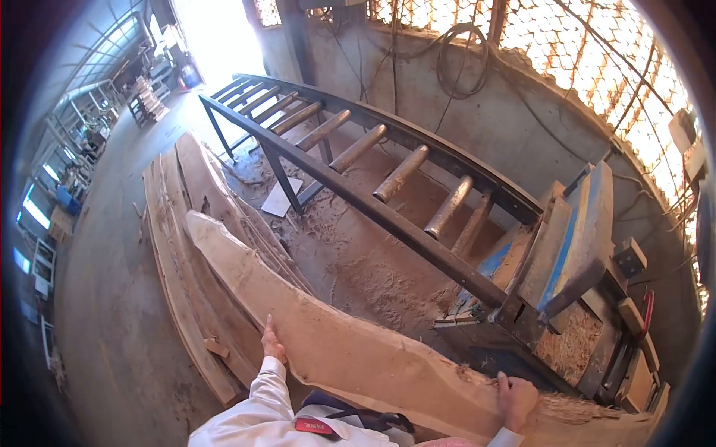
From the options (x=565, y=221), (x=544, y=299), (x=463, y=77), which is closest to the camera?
(x=544, y=299)

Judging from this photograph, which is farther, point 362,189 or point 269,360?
point 362,189

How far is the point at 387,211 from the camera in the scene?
2.334 feet

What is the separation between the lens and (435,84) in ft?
3.404

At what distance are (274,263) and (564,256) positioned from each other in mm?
1444

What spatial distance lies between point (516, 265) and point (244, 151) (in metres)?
2.858

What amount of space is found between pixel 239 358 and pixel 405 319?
1108 millimetres

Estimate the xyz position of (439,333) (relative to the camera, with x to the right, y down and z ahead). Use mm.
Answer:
(478, 640, 1321)

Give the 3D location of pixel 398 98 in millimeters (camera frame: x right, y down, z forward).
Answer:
(229, -917, 1324)

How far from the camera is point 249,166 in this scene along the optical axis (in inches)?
88.92

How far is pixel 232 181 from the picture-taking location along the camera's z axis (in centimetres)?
204.5

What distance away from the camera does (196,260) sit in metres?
1.415

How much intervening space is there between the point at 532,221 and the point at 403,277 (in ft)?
3.251

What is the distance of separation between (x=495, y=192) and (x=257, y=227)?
1.567 metres

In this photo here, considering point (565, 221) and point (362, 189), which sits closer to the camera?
point (565, 221)

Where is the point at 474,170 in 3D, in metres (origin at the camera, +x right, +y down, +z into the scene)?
(0.406, -0.239, 0.755)

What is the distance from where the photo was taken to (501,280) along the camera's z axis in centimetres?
63.7

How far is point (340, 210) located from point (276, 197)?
0.635 metres

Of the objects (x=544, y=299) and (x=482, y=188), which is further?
(x=482, y=188)

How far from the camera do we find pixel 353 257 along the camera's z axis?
5.440ft

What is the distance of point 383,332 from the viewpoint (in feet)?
1.910

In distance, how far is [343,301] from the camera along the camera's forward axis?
59.46 inches

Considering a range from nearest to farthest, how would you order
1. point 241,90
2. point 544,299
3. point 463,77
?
point 544,299 < point 463,77 < point 241,90
